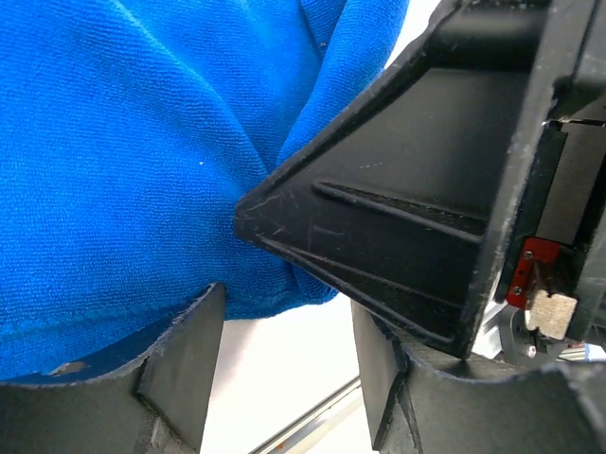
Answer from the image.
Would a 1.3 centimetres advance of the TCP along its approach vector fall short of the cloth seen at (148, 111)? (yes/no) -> yes
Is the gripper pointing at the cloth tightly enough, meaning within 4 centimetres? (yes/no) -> no
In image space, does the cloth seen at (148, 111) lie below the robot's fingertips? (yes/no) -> no
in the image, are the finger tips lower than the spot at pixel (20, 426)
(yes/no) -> no
